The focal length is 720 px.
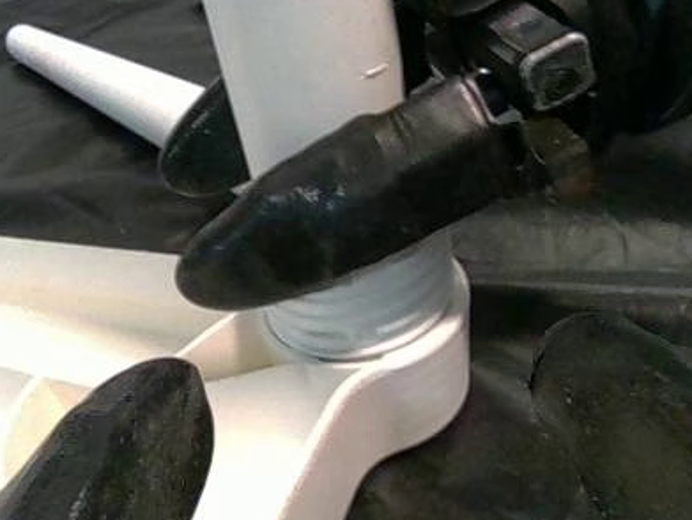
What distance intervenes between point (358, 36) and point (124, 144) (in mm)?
232

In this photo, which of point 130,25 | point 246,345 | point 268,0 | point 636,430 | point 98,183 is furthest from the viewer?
point 130,25

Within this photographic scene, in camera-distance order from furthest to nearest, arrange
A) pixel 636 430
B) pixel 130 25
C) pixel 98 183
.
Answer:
1. pixel 130 25
2. pixel 98 183
3. pixel 636 430

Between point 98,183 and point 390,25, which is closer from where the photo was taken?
point 390,25

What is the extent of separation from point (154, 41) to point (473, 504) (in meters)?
0.339

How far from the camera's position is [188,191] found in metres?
0.208

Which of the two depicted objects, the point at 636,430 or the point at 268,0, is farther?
the point at 268,0

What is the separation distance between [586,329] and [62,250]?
0.566 ft

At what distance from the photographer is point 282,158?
0.472 ft

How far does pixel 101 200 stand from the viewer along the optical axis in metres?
0.307

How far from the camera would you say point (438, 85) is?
0.136 m

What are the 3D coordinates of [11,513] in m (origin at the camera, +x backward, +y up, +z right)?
(-0.063, -0.023, -0.030)

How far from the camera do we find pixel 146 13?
0.457 metres

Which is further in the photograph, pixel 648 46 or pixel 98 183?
pixel 98 183

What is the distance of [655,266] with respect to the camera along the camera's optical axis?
0.222 m

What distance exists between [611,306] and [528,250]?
3.5 centimetres

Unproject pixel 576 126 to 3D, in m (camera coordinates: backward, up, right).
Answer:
(-0.144, 0.026, 0.045)

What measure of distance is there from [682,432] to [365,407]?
0.104 m

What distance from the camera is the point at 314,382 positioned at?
0.565 feet

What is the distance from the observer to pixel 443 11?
0.134 m

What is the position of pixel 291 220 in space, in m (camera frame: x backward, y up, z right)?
(-0.135, 0.007, -0.010)

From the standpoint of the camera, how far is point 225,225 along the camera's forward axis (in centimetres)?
14.2

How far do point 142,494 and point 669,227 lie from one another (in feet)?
0.677
